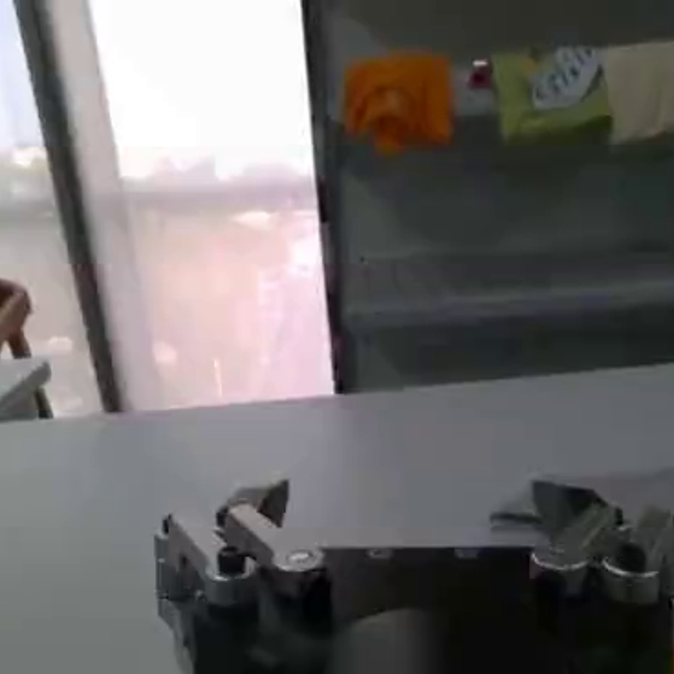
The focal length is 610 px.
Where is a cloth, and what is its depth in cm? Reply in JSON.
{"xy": [656, 74], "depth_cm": 103.2}
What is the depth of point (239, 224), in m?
1.645
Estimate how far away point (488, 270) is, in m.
1.333
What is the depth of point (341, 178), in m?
1.412
